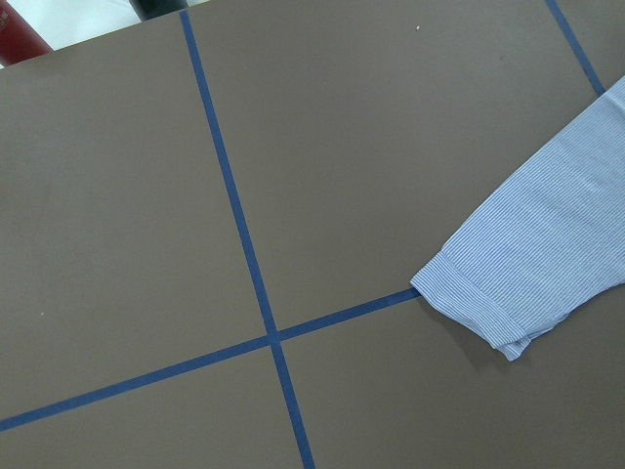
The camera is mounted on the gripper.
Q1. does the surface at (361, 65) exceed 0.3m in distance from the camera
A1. yes

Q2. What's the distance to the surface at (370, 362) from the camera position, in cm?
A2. 42.5cm

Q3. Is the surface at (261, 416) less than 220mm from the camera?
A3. no

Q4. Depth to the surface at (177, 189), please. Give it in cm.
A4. 48.0cm

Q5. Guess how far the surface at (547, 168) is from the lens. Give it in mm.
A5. 455mm

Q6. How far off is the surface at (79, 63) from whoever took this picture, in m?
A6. 0.527m

